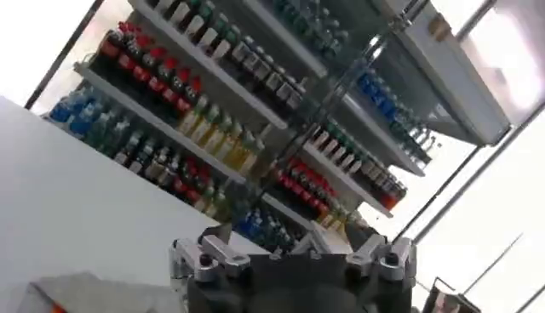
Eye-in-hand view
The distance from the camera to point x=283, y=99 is 145 centimeters.
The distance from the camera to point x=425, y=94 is 193 centimeters.
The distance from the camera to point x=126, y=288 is 35 centimeters.
